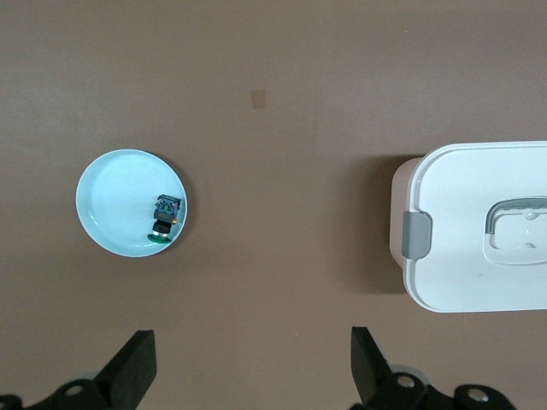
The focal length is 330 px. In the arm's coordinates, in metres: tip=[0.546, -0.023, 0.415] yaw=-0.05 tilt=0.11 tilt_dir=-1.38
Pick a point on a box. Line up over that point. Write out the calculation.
Box: pixel (479, 231)
Spot straight below the gripper: (263, 196)
Error right in the image ≈ 0.295 m
Error up in the image ≈ -0.031 m
Image right, in the arm's axes = (cos(yaw), sin(yaw)) = (cos(-0.05), sin(-0.05)) = (0.999, -0.050)
Image up, in the arm's axes = (-sin(yaw), cos(yaw)) = (0.050, 0.999)
Move = error right · image right + error up · image up = 0.295 · (0.999, -0.050) + (-0.031) · (0.050, 0.999) = (0.293, -0.046) m
Goal = tip + move = (0.546, -0.023) + (0.293, -0.046) = (0.839, -0.069) m
Distance to move = √(0.293² + (-0.046)²) = 0.297 m
Lined up before the move (within 0.02 m)? 0.297 ≥ 0.02, so no
